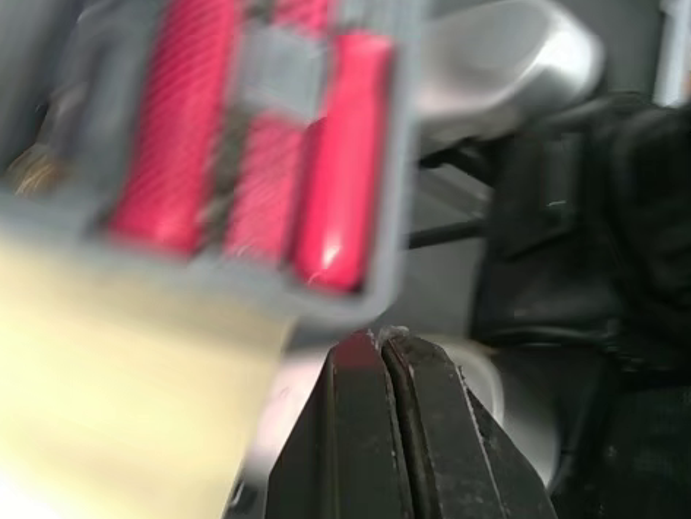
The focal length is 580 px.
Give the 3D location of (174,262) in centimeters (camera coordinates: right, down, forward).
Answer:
(-4.5, 0.1, 15.2)

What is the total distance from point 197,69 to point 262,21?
2.9cm

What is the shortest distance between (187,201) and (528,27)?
23.8 cm

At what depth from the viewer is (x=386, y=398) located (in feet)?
0.23

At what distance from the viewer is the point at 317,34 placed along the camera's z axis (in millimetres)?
189

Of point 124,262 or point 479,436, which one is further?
point 124,262

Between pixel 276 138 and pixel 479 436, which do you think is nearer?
pixel 479 436

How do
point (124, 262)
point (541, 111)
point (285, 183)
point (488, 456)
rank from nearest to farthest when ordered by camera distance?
1. point (488, 456)
2. point (124, 262)
3. point (285, 183)
4. point (541, 111)

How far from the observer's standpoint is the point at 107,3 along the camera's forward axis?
0.552ft

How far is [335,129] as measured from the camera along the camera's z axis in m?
0.18

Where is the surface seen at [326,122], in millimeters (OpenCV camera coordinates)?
(-6, -42, 179)

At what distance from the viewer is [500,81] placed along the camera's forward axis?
31.4 centimetres

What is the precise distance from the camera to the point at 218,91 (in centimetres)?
17.2

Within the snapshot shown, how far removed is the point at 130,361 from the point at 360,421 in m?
0.11

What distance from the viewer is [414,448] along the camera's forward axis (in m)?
0.06

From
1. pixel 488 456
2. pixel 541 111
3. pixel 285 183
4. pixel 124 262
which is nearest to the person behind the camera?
pixel 488 456

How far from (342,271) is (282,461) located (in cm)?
9.9

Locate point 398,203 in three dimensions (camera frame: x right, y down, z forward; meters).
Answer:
(0.016, -0.017, 0.177)

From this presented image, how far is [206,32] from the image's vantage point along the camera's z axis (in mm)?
175

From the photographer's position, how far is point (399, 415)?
0.230 ft

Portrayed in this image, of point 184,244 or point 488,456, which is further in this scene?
point 184,244

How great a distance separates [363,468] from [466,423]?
15mm

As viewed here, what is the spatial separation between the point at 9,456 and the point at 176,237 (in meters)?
0.07
